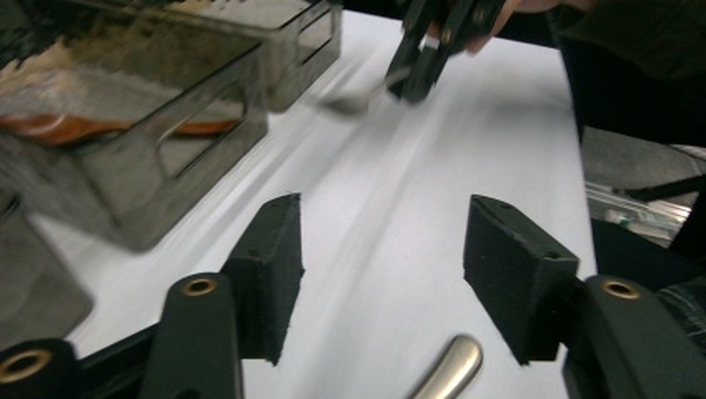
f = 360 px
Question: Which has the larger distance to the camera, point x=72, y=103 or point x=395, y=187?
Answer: point x=72, y=103

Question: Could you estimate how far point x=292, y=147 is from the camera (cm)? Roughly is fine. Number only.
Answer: 30

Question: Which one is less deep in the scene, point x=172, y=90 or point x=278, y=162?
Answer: point x=278, y=162

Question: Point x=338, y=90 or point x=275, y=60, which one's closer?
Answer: point x=275, y=60

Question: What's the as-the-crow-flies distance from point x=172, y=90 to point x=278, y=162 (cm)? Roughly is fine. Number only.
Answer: 14

